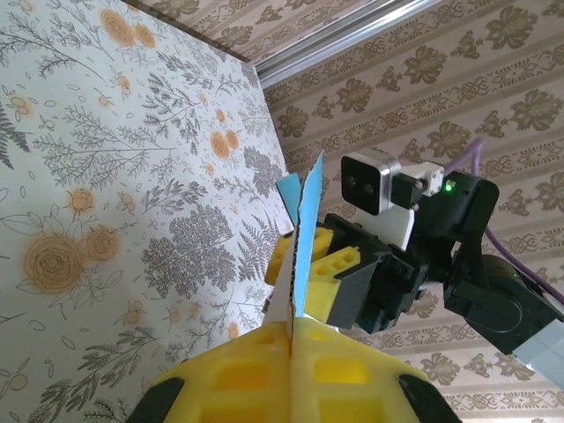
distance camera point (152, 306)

about 31.4 centimeters

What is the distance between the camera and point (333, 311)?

about 23.6 centimeters

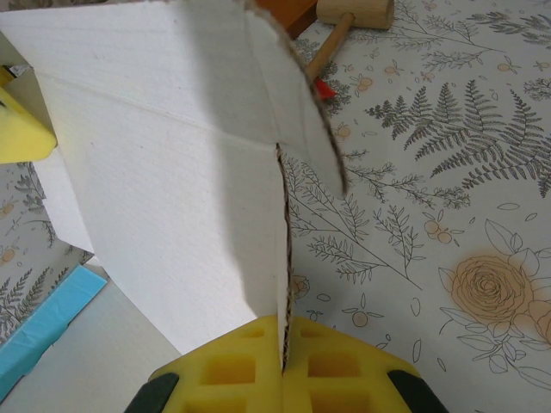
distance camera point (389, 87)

about 29.2 centimeters

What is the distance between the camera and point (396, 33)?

about 32.3 centimeters

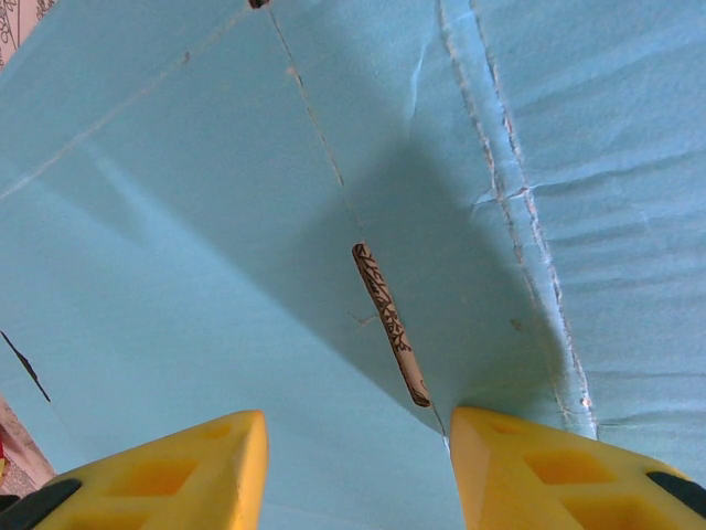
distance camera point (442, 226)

about 7.7 centimeters

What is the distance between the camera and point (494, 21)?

about 6.0 centimeters

